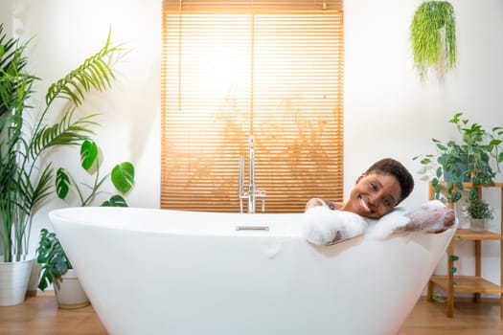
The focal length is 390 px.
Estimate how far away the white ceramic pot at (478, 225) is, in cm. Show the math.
Edges: (470, 224), (485, 224)
Real size ≈ 10.1 cm
Apparent size = 485 - 470 = 15 px
Distance from the camera = focal length · real size / apparent size = 390 · 10.1 / 15 = 262.6 cm
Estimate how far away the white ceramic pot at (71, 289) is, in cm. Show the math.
Edges: (67, 270), (84, 306)
Real size ≈ 25.1 cm
Apparent size = √((84 - 67)² + (306 - 270)²) = 40 px
Distance from the camera = focal length · real size / apparent size = 390 · 25.1 / 40 = 244.7 cm
